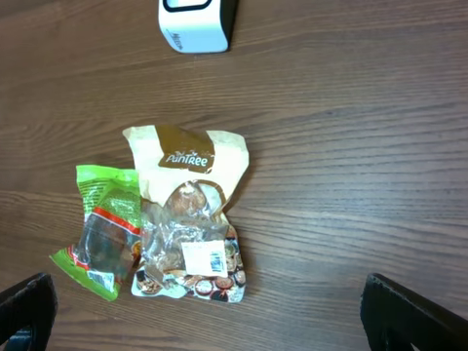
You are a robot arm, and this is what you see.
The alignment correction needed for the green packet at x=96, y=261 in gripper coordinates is 143 mm left and 198 mm down.
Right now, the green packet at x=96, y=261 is 347 mm from the gripper tips.
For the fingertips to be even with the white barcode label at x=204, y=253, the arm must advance 210 mm.
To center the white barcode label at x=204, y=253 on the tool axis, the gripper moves 4 mm left and 154 mm down.
